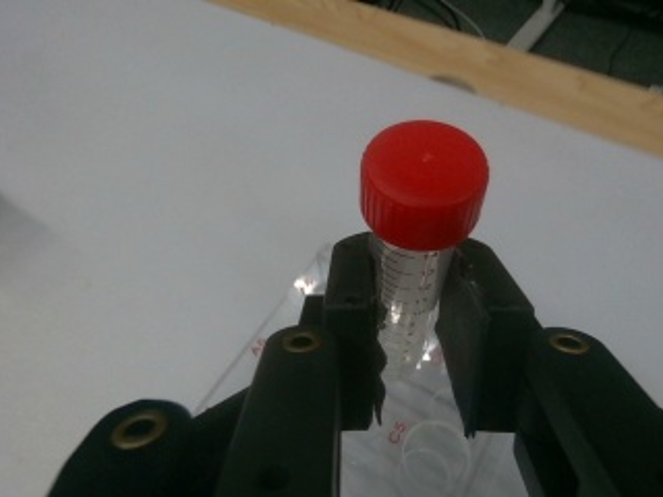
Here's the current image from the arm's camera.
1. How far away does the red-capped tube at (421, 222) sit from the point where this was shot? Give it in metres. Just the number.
0.066
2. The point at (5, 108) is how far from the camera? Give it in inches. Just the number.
13.2
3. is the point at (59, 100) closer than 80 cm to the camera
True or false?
True.
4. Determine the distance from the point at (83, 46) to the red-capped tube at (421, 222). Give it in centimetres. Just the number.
40.5
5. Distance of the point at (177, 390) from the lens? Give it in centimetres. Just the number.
20.5
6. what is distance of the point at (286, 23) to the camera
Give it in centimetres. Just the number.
40.9
